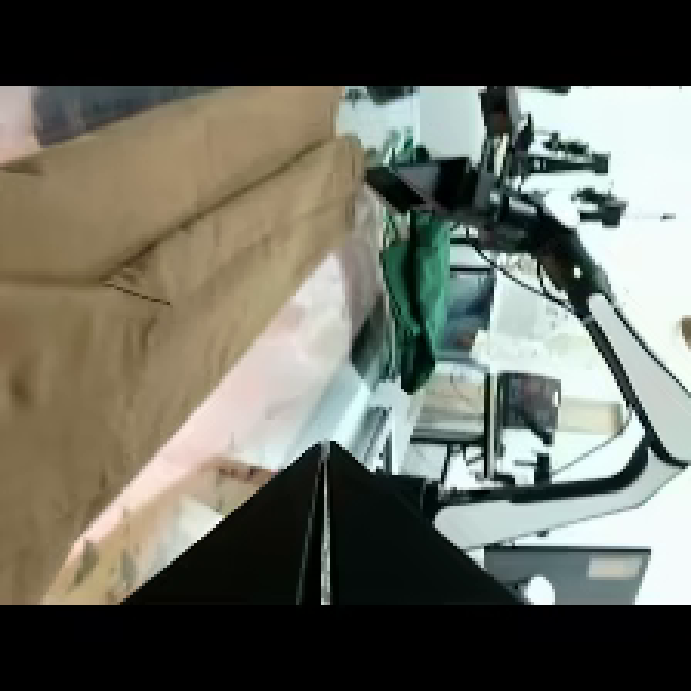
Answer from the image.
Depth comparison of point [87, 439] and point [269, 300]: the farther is point [269, 300].
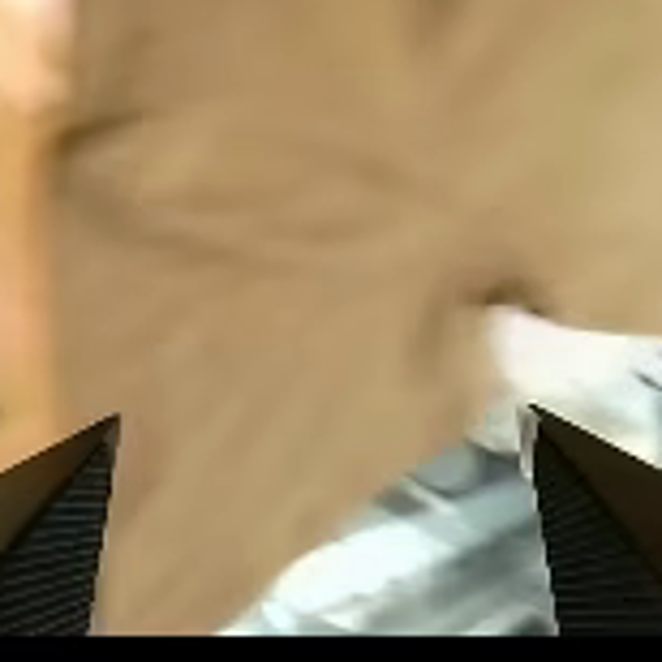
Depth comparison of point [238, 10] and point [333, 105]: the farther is point [333, 105].
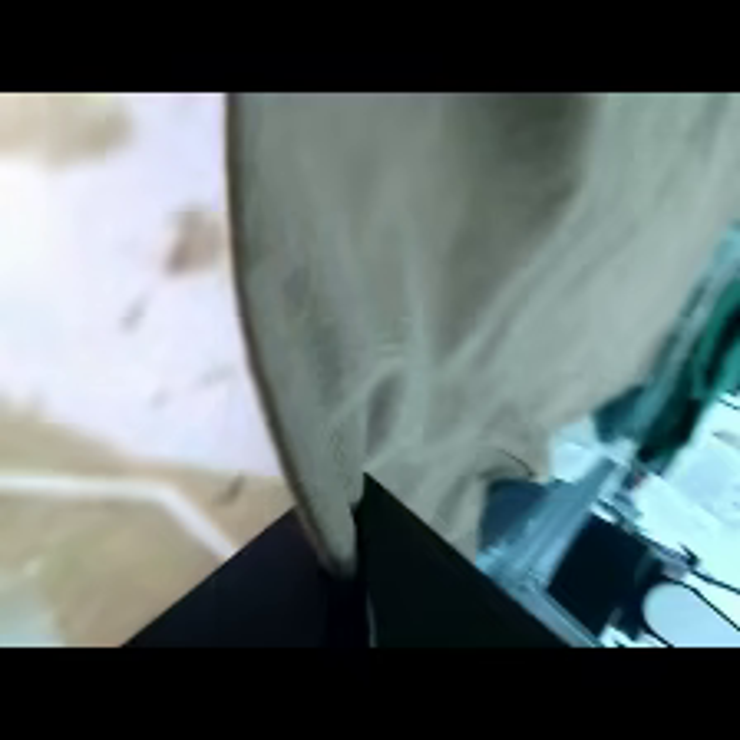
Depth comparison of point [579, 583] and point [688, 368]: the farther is point [688, 368].
